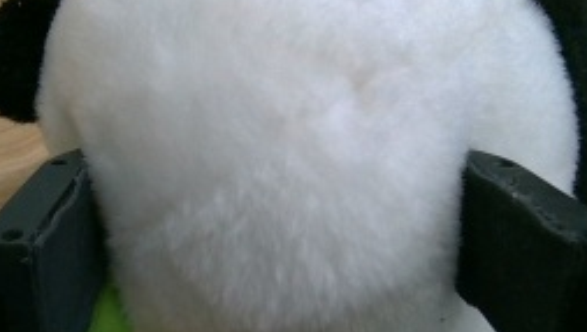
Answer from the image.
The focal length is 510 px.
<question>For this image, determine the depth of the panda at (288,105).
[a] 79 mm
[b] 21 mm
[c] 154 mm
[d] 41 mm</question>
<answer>[a] 79 mm</answer>
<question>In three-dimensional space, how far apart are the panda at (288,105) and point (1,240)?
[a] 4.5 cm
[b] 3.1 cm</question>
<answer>[a] 4.5 cm</answer>
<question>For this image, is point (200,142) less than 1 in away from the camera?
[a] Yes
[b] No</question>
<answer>[b] No</answer>
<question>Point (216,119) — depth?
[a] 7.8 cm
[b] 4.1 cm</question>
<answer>[a] 7.8 cm</answer>
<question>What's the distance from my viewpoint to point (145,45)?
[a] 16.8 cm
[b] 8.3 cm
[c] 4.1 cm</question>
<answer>[b] 8.3 cm</answer>
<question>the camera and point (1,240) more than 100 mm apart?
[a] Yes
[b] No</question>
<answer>[b] No</answer>
